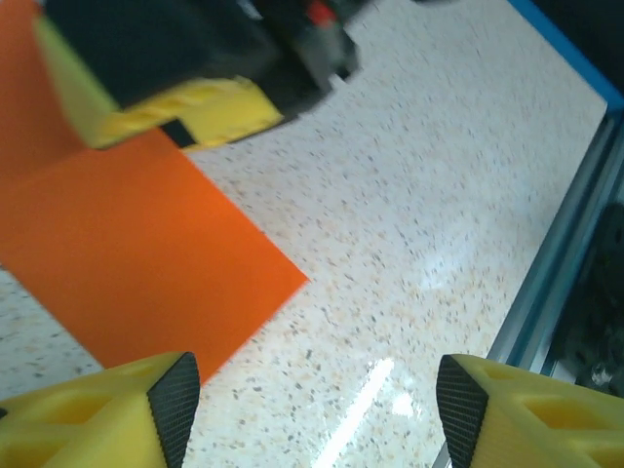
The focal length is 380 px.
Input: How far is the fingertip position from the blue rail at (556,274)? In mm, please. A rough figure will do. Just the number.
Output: 301
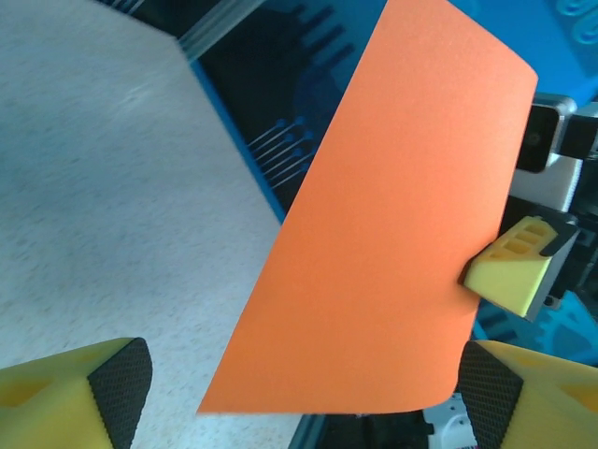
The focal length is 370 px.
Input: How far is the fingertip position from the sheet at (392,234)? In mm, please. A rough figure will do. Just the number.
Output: 77
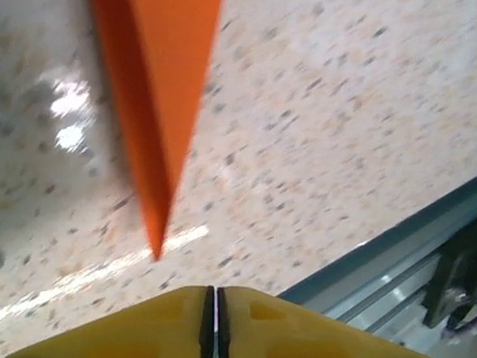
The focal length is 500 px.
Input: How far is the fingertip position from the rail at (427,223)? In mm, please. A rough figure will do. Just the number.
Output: 213
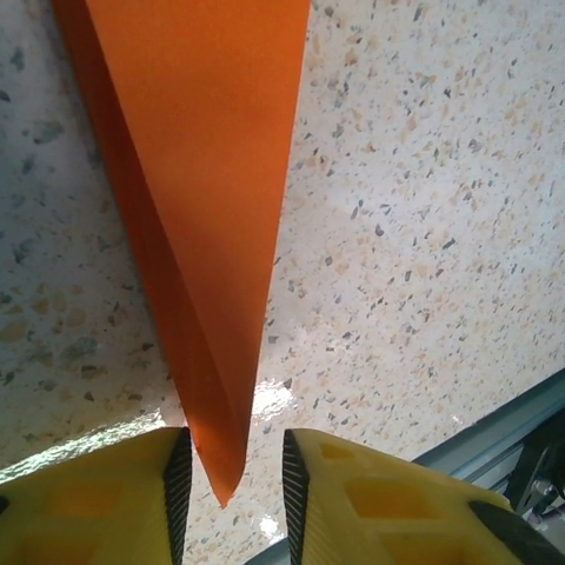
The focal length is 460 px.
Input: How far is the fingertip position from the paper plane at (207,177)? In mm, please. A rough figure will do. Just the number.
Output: 54
